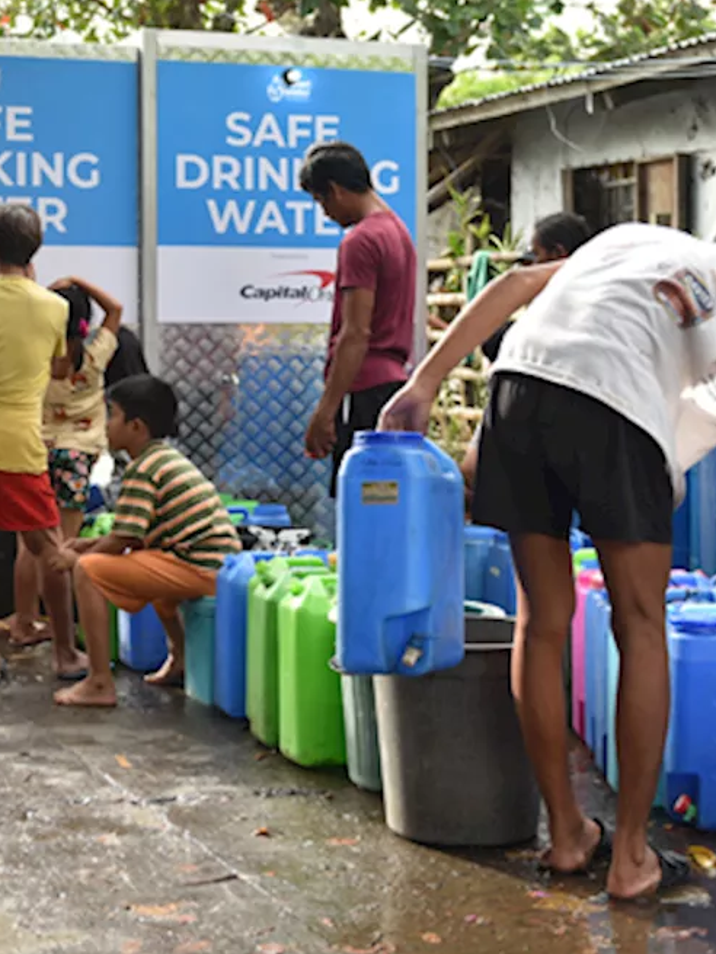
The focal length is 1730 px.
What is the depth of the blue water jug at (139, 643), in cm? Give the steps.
Edge pixels: (145, 607), (144, 673)
True size ≈ 25.2 cm
Size in pixels = √((145 − 144)² + (673 − 607)²) = 66 px
Depth = focal length × true size / size in pixels = 1730 × 25.2 / 66 = 660.5 cm
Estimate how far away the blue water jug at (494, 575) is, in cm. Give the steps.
Edge pixels: (491, 528), (490, 604)
True size ≈ 27.0 cm
Size in pixels = √((491 − 490)² + (604 − 528)²) = 76 px
Depth = focal length × true size / size in pixels = 1730 × 27.0 / 76 = 614.6 cm
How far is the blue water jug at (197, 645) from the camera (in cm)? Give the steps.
Edge pixels: (202, 597), (201, 705)
True size ≈ 37.3 cm
Size in pixels = √((202 − 201)² + (705 − 597)²) = 108 px
Depth = focal length × true size / size in pixels = 1730 × 37.3 / 108 = 597.5 cm
